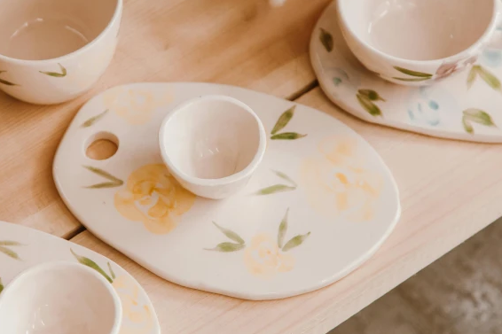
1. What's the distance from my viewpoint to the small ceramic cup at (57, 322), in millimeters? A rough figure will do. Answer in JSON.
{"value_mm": 752}
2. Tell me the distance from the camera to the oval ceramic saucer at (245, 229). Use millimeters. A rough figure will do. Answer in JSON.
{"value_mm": 786}
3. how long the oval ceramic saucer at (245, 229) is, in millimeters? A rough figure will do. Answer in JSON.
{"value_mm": 233}
